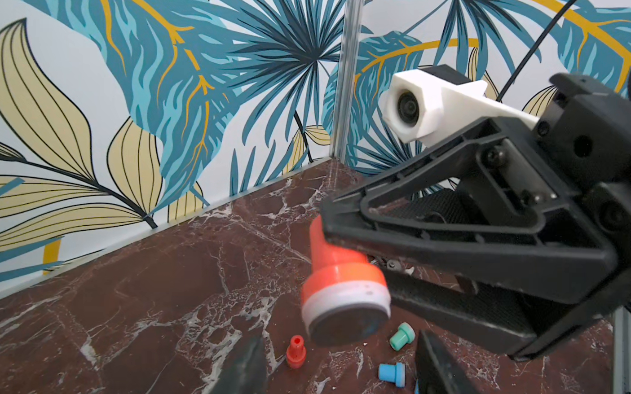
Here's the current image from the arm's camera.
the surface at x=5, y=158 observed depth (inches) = 17.5
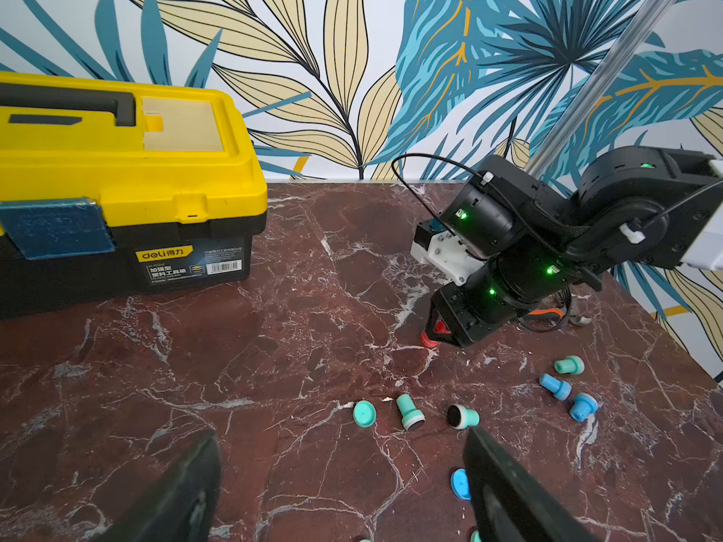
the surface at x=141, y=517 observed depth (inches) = 2.3
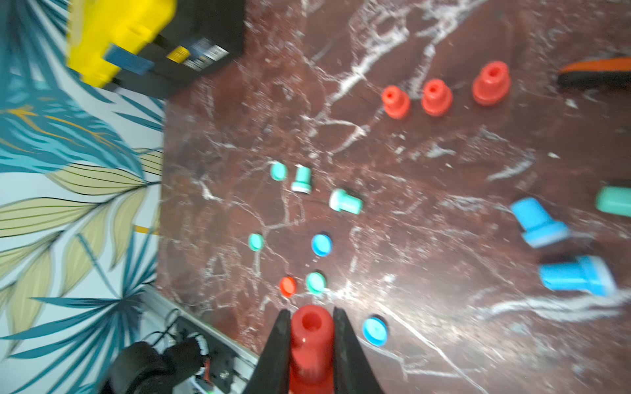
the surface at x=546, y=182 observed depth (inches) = 7.4
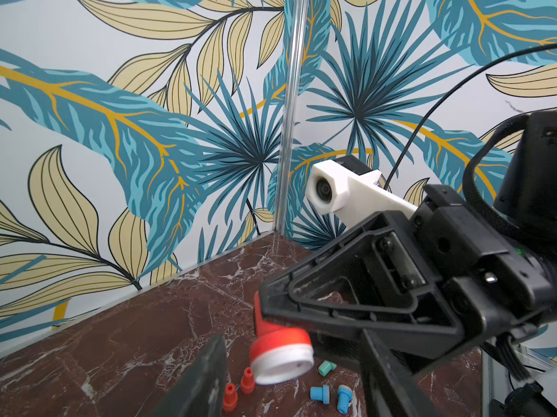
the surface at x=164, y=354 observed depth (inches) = 18.8
